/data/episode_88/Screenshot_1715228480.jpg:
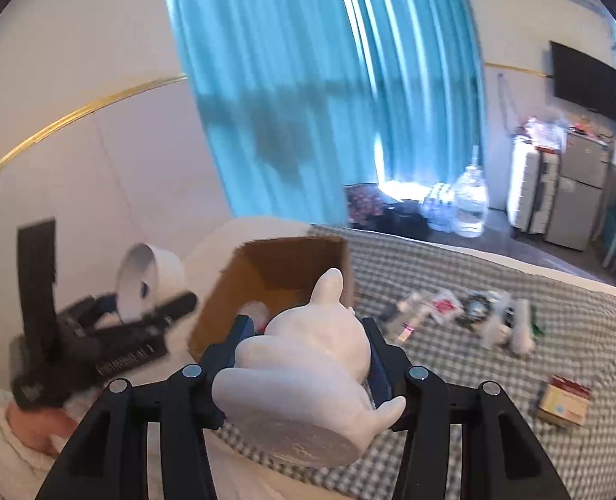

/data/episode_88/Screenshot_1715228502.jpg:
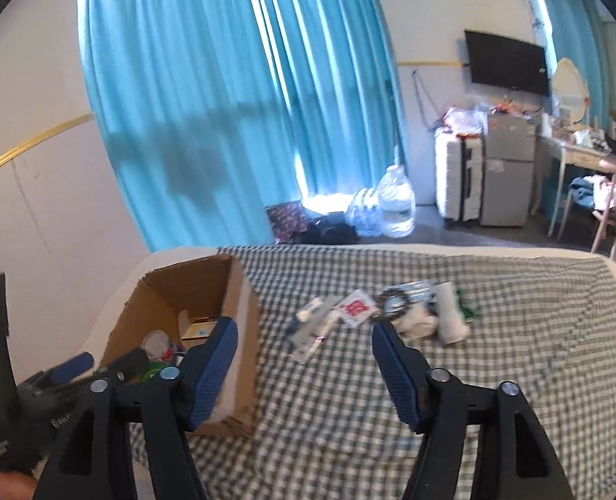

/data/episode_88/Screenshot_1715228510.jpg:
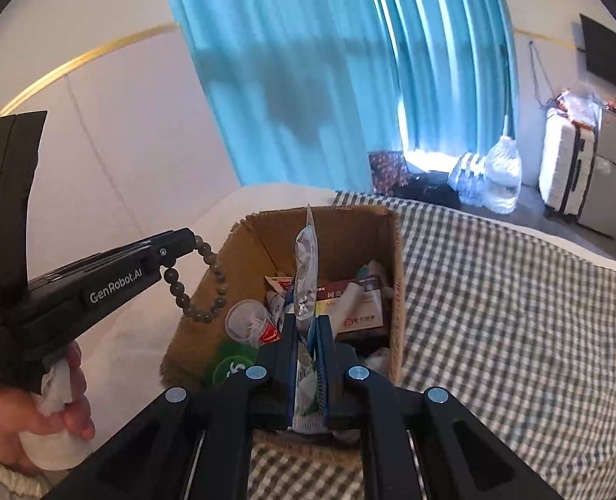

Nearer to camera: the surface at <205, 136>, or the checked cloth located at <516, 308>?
the checked cloth located at <516, 308>

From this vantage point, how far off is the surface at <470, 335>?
0.291 meters

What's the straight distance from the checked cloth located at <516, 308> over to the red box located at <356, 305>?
0.253 meters

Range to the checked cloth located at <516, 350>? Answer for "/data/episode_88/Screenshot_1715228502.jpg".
0.299 meters

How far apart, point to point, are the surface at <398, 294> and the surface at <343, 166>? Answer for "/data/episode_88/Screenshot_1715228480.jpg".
1.448 meters

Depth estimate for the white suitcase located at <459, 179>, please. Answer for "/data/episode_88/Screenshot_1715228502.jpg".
1.427 meters

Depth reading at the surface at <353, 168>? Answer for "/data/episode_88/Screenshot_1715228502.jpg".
2.103 meters

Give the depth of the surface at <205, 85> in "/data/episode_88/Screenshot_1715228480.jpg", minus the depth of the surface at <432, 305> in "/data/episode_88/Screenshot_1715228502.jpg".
0.365 meters

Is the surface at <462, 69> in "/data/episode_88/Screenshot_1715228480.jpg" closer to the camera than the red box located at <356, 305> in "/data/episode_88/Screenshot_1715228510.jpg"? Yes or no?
no

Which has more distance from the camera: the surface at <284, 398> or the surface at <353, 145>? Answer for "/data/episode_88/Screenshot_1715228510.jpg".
the surface at <353, 145>

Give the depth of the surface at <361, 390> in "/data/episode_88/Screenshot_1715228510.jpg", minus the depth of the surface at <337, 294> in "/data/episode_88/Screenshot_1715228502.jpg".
-0.430 meters

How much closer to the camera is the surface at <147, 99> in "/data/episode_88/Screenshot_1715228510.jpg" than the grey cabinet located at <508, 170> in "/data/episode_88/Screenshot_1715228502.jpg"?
0.799 meters

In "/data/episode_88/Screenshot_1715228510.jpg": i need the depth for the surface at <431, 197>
1.387 meters

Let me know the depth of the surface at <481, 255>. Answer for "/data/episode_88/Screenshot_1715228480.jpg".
0.507 meters

